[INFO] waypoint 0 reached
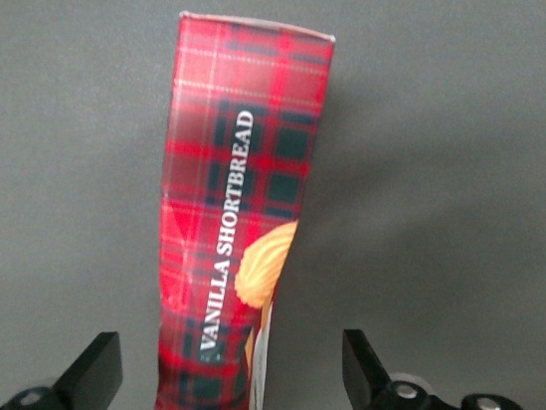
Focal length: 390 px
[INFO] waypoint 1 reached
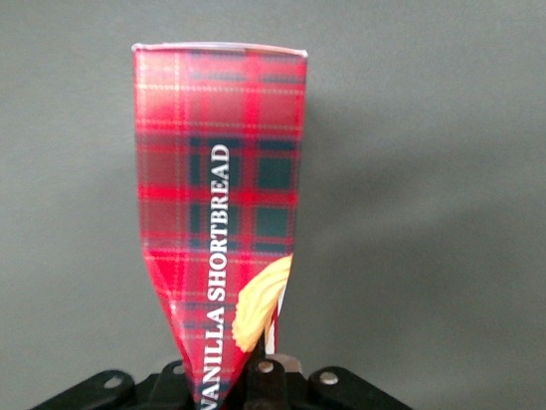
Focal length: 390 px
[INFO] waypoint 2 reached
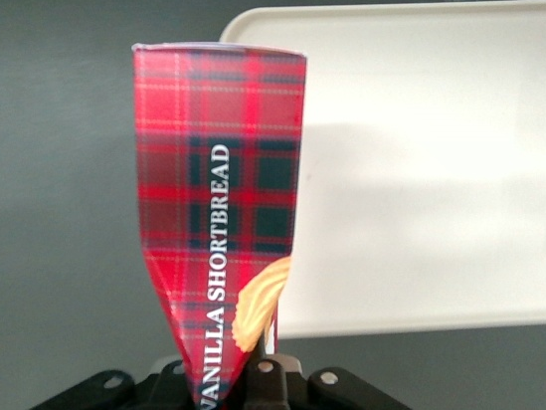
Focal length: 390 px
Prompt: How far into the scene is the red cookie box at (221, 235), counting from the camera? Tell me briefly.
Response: Depth: 9.2 cm.

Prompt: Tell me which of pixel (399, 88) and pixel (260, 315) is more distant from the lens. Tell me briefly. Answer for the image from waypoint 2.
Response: Pixel (399, 88).

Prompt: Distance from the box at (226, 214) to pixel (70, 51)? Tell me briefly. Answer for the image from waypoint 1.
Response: Somewhere around 20.6 cm.

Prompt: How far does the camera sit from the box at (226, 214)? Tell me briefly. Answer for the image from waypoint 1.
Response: It's about 9.1 cm away.

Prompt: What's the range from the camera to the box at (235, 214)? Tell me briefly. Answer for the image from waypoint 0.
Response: Maybe 10.4 cm.

